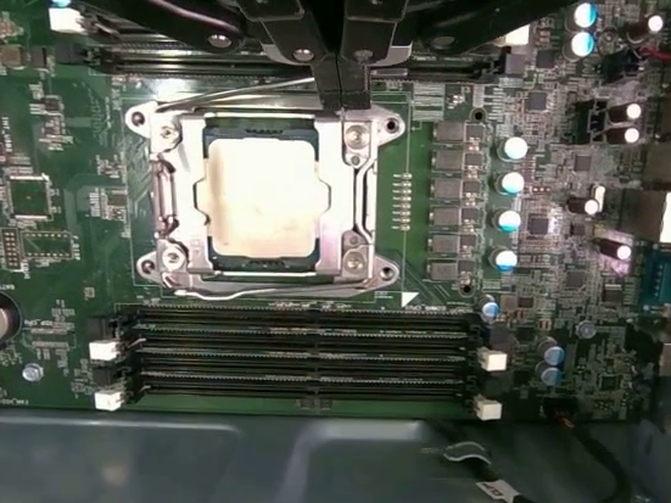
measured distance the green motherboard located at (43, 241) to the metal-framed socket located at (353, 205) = 124 mm
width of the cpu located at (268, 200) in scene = 49 mm
